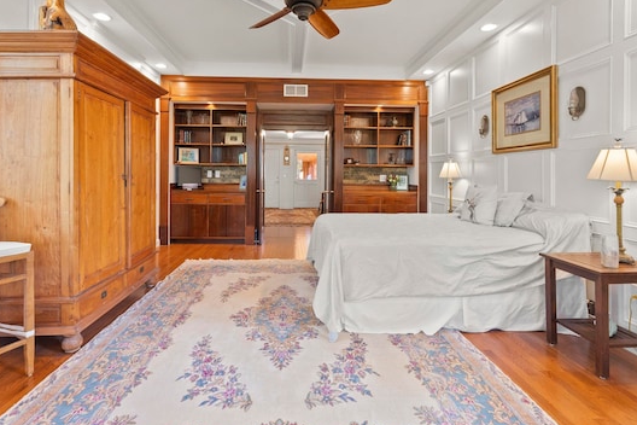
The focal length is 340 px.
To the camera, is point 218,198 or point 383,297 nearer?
point 383,297

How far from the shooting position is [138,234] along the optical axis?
3.01 m

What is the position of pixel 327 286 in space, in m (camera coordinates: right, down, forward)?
(0.05, 0.50, 2.38)

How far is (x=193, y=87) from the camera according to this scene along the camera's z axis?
18.0 ft

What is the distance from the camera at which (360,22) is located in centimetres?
390

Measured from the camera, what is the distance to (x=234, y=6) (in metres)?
3.49

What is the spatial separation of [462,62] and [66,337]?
16.8 feet

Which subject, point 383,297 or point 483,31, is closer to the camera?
point 383,297

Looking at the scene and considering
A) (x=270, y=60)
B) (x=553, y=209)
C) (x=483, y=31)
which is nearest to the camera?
(x=553, y=209)

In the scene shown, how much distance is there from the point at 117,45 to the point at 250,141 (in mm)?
2236

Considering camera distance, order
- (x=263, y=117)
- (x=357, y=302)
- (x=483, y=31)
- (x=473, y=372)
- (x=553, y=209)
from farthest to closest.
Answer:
(x=263, y=117) > (x=483, y=31) > (x=553, y=209) > (x=357, y=302) > (x=473, y=372)

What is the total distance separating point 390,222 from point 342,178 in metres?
2.63

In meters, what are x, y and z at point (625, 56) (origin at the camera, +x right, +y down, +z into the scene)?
(2.06, -1.06, 2.39)

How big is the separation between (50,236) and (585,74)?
13.1 ft

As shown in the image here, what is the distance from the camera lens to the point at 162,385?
5.92 ft

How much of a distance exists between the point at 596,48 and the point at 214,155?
206 inches

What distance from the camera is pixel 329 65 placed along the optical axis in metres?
5.50

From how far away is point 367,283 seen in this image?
245 cm

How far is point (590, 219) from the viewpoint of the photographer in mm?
2743

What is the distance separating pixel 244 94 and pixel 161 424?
16.3 ft

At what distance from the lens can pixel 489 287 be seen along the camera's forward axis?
259 centimetres

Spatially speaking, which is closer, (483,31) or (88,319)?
(88,319)

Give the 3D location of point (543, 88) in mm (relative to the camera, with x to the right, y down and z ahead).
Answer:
(2011, -1119, 3153)
